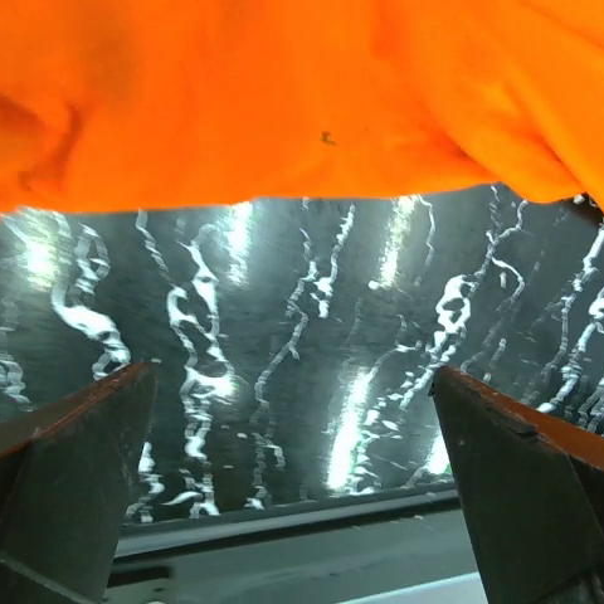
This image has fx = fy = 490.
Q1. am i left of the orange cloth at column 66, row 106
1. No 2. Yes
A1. 1

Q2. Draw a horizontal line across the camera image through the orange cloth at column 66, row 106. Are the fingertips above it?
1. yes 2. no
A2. 2

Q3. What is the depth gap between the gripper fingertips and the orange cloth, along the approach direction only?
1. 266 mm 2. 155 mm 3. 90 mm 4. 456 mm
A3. 3

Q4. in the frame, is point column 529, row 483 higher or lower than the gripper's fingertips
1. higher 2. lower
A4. 2

